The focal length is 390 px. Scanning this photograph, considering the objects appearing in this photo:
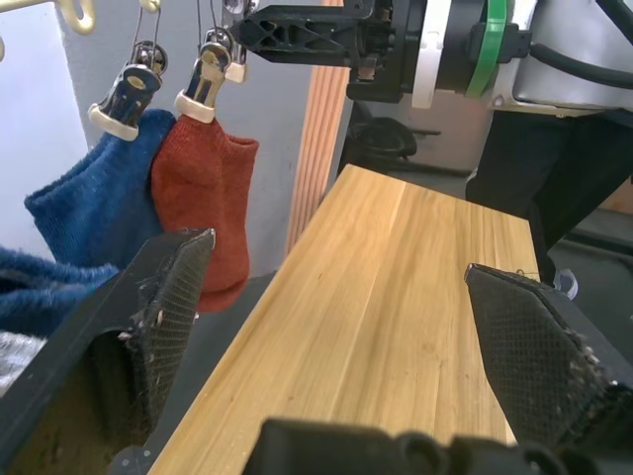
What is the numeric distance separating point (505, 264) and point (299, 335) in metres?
0.288

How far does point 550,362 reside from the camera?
71 mm

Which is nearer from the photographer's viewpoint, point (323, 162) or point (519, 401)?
point (519, 401)

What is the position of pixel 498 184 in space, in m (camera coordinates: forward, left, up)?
(0.855, -0.402, 0.112)

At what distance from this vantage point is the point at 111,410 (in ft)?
0.210

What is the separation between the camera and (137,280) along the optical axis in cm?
7.0

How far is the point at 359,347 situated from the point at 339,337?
1.9 centimetres

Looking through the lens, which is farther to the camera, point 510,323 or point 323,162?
point 323,162

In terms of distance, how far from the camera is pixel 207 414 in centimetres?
27.5

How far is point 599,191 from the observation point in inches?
33.12

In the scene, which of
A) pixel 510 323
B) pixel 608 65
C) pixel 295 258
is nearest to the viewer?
pixel 510 323

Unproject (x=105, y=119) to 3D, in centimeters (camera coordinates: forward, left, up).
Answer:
(15.2, 8.3, 4.6)

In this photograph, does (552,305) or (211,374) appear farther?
(211,374)

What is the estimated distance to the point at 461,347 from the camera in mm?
354

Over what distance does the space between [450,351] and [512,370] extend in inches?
11.38

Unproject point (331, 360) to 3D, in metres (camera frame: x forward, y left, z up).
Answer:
(0.325, -0.013, -0.104)

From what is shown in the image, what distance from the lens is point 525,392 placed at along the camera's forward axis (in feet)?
0.253

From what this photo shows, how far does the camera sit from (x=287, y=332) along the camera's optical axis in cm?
33.5

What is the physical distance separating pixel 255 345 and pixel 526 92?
25.7 centimetres

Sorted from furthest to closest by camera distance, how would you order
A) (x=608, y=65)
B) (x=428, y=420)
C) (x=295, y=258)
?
(x=295, y=258)
(x=428, y=420)
(x=608, y=65)

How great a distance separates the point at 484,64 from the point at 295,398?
9.99 inches

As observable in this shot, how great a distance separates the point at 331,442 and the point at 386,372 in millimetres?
298

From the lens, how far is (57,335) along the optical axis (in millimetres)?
60
